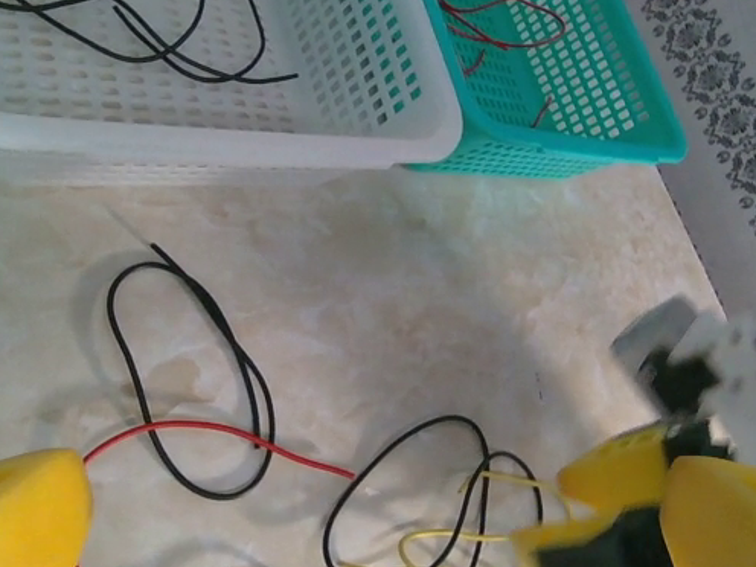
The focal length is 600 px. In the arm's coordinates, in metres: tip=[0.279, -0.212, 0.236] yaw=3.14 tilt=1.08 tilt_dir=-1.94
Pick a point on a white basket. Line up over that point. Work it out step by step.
White basket: pixel (352, 32)
Spot straight below the gripper: (86, 552)
Error right in the image ≈ 0.081 m
Error up in the image ≈ 0.305 m
Image right, in the arm's axes = (cos(yaw), sin(yaw)) = (cos(3.14), sin(3.14)) = (-1.000, 0.002)
Image up, in the arm's axes = (-sin(yaw), cos(yaw)) = (-0.002, -1.000)
Move = error right × image right + error up × image up = 0.081 × (-1.000, 0.002) + 0.305 × (-0.002, -1.000) = (-0.082, -0.305) m
Goal = tip + move = (0.279, -0.212) + (-0.082, -0.305) = (0.197, -0.517) m
Length of the move = √((-0.082)² + (-0.305)²) = 0.316 m
Already lined up (within 0.02 m)? 0.316 ≥ 0.02, so no
